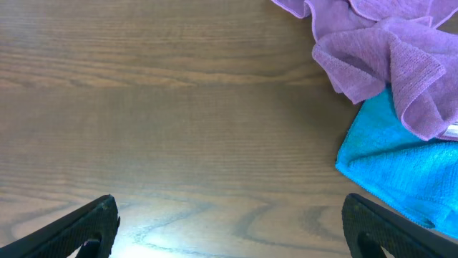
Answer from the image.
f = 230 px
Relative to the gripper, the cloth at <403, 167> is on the right.
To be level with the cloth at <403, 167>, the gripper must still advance 190 mm.
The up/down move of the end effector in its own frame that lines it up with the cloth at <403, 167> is 105 mm down.
